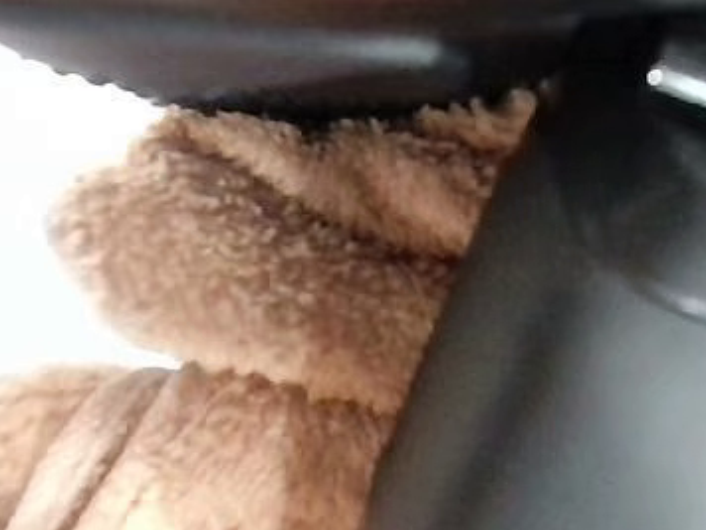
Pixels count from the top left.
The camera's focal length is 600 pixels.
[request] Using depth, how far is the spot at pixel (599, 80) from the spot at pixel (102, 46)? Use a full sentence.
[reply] Measured in 3D, the distance from the spot at pixel (599, 80) to the spot at pixel (102, 46) is 0.051 m.
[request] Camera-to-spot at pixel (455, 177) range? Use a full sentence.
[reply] The depth of the spot at pixel (455, 177) is 0.074 m.
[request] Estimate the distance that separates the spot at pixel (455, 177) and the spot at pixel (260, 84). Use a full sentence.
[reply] The straight-line distance between the spot at pixel (455, 177) and the spot at pixel (260, 84) is 0.025 m.
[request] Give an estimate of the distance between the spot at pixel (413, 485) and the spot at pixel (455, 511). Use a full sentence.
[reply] Taking depth into account, the spot at pixel (413, 485) and the spot at pixel (455, 511) are 0.007 m apart.
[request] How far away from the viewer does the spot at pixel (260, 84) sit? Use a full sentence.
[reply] The camera is separated from the spot at pixel (260, 84) by 0.071 m.
